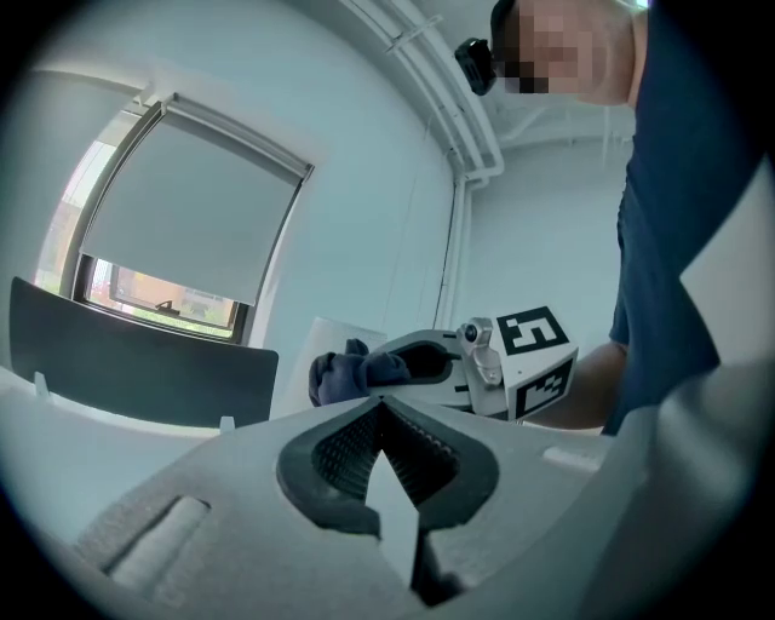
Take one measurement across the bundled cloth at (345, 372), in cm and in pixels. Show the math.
True size ≈ 8.0 cm
Endpoints: (309, 384), (397, 355)
Size in pixels = sqrt((397 - 309)^2 + (384 - 355)^2) = 93 px
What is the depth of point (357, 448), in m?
0.075
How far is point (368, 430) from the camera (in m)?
0.085
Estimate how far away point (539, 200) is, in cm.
114.3
